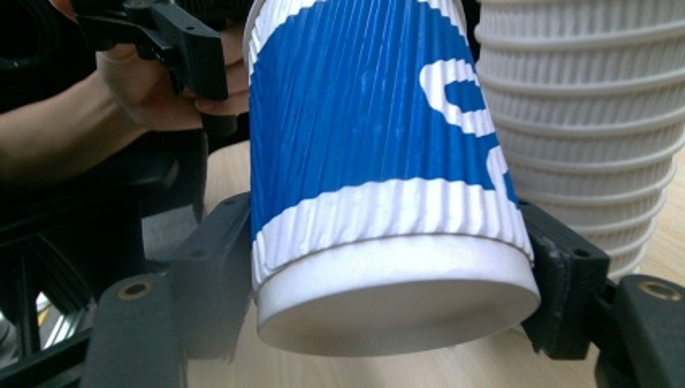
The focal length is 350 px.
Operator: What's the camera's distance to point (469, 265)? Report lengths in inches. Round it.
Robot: 2 inches
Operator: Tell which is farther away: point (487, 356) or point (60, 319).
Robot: point (60, 319)
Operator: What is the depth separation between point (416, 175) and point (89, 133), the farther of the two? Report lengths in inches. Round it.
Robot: 9 inches
